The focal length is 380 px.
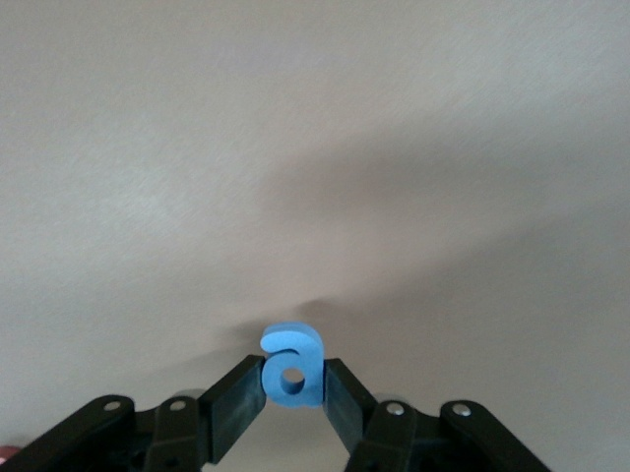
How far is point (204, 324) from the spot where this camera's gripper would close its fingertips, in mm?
52

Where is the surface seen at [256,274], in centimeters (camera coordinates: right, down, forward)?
(-2.8, 1.6, 17.6)

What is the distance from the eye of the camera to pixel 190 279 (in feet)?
0.580

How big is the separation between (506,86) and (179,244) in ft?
0.524

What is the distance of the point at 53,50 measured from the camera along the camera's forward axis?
0.528ft

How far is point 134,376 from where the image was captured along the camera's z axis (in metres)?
0.185

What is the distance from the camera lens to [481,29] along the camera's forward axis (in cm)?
15.9

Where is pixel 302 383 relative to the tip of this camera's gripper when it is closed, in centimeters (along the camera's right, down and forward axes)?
(0.4, -0.6, -1.5)

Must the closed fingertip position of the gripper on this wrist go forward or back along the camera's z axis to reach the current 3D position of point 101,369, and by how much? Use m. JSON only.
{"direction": "forward", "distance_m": 0.020}

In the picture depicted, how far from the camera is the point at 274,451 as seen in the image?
0.191m

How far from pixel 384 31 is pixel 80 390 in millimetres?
219

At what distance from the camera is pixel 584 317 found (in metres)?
0.179

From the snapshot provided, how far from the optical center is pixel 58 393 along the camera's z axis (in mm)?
187

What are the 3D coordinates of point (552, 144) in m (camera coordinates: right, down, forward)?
(0.103, -0.042, 0.166)

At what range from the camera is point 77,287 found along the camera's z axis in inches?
7.00

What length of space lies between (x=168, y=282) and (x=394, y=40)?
0.146 metres

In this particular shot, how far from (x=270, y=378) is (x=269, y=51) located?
13.3 cm

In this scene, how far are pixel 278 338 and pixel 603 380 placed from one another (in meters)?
0.163

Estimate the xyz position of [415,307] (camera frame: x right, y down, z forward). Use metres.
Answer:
(0.046, 0.031, 0.179)

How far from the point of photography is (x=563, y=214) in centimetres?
17.1

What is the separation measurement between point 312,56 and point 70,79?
4.12 inches

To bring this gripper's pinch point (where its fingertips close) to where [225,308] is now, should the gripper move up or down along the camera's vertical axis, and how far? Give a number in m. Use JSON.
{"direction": "up", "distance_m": 0.030}
